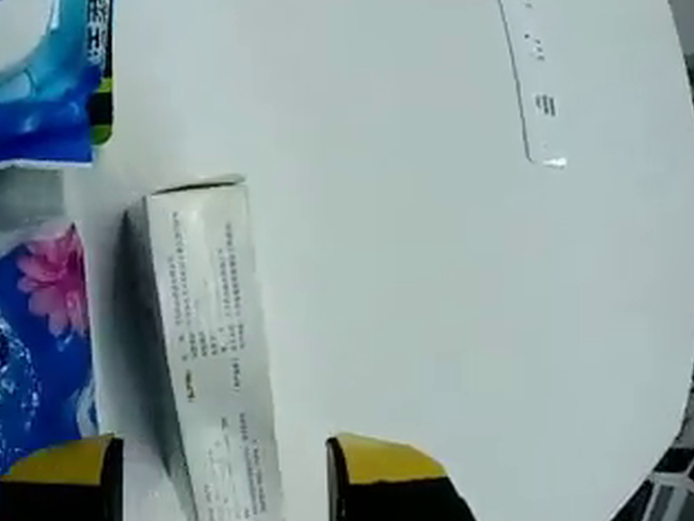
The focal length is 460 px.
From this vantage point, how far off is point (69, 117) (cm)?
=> 11.0
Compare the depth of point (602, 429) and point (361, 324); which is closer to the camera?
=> point (361, 324)
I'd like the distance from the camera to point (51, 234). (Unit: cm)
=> 11.3
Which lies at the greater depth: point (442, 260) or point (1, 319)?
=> point (442, 260)
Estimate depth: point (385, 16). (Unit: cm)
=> 21.8
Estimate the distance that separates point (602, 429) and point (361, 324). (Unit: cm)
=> 35.4
